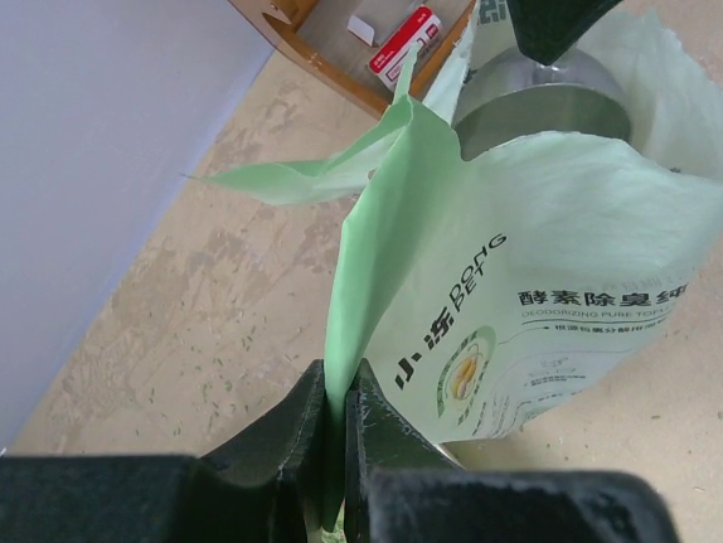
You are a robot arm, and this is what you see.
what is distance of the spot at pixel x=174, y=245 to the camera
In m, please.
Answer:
0.561 m
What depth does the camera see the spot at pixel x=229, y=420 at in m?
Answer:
0.496 m
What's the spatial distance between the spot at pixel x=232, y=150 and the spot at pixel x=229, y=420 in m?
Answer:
0.288 m
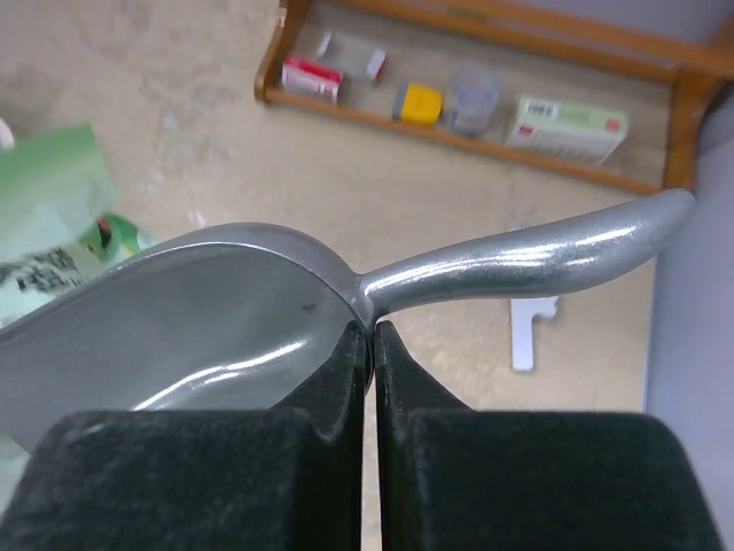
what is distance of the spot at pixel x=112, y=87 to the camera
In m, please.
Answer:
0.540 m
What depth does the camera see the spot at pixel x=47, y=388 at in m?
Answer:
0.156 m
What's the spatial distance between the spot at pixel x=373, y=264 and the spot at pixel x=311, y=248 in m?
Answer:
0.346 m
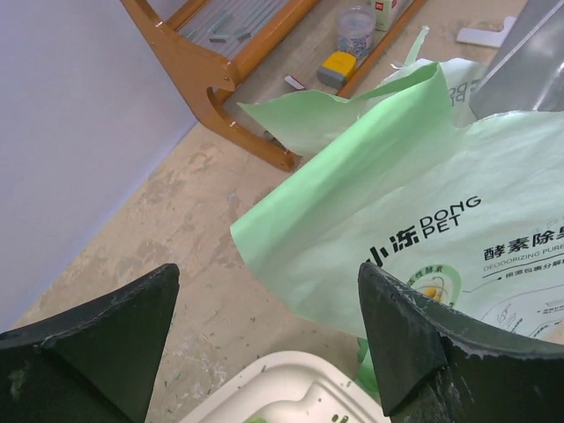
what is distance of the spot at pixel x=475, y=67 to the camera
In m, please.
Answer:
0.178 m
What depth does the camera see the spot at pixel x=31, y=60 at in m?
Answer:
0.354 m
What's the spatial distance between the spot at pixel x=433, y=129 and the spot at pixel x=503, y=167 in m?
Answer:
0.050 m
